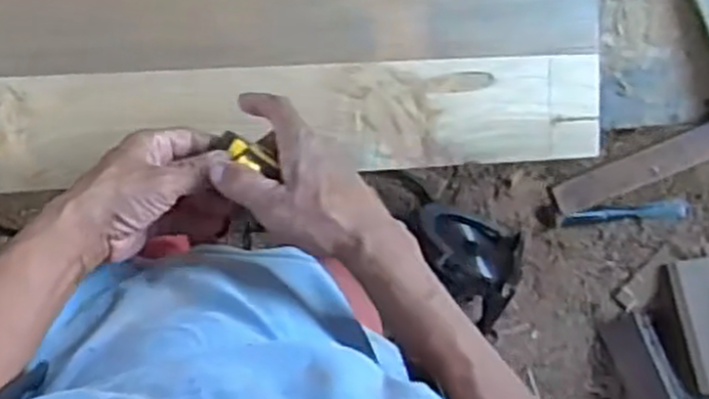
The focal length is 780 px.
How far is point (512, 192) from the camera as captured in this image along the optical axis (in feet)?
4.70

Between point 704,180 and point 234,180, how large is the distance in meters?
1.16

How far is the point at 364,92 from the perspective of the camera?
702 millimetres

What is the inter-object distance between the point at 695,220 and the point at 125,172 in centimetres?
121.3

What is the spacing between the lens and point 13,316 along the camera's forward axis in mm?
465

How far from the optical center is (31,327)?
18.87 inches

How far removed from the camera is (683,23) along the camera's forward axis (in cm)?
79.5

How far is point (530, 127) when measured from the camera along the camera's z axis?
29.29 inches

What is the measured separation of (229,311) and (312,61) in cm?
27.6

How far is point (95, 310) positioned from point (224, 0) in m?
0.28

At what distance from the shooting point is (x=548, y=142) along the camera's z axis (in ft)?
2.47

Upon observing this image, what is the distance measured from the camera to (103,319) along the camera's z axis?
1.747 ft

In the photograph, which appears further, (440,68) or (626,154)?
(626,154)

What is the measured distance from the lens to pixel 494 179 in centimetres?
142.3

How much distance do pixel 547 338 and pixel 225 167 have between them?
1.11 meters

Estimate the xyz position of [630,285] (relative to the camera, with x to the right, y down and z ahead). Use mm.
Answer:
(482, 146, 1505)

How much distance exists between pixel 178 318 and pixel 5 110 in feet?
0.85

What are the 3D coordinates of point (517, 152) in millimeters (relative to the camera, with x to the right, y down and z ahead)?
(146, -46, 748)

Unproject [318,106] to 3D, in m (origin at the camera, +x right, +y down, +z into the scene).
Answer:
(-0.034, -0.085, 0.699)
